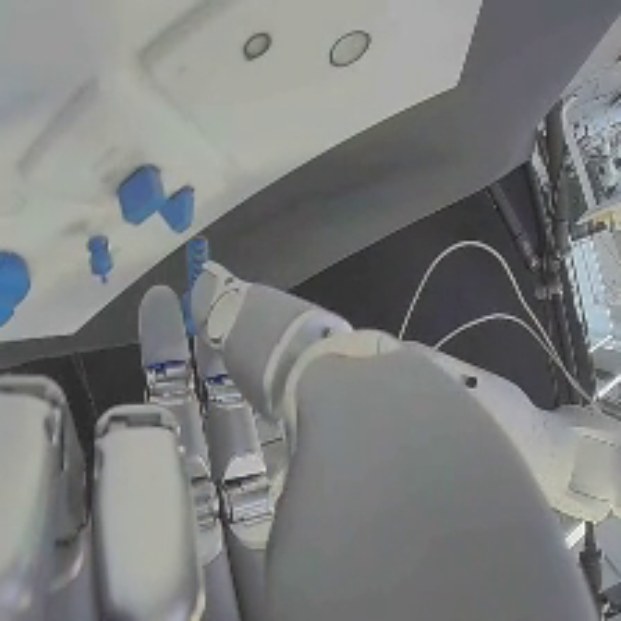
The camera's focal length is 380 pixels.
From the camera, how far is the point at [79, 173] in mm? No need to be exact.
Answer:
161 millimeters.
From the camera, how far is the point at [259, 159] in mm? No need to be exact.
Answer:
247 millimeters.
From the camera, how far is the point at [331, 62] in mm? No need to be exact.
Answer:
181 millimeters.
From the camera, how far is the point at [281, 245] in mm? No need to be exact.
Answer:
476 millimeters.
